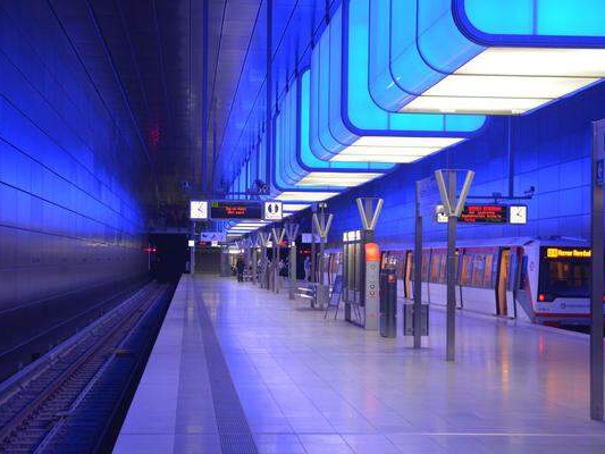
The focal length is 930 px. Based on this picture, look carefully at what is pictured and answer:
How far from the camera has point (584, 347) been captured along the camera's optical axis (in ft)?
55.8

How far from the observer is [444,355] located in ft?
48.6

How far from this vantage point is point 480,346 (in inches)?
656

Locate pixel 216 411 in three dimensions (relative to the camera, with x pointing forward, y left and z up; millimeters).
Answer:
(9208, 857, -1832)

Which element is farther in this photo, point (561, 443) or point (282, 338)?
point (282, 338)

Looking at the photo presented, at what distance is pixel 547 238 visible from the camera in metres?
25.8

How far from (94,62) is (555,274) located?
15.4 m

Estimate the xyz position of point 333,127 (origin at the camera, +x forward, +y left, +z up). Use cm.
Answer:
(2232, -74, 239)

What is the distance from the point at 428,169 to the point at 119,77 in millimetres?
14481

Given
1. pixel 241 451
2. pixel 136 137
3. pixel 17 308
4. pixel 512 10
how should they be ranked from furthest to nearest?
pixel 136 137, pixel 17 308, pixel 512 10, pixel 241 451

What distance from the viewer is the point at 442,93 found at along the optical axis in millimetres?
14754

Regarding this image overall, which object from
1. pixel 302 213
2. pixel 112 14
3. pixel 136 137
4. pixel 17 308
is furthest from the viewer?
pixel 302 213

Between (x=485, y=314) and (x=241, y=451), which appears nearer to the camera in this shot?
(x=241, y=451)

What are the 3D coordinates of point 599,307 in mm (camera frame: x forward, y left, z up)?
(9249, -2974, -800)

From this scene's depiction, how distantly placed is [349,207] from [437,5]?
1698 inches

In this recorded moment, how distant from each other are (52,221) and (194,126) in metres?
19.9

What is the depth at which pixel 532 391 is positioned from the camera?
11.1 metres

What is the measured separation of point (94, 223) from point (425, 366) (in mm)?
21202

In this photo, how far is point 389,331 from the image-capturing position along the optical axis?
710 inches

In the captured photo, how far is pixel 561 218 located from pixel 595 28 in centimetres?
1831

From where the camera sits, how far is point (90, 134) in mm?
30336

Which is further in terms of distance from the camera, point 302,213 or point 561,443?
point 302,213

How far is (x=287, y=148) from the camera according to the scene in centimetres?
3422
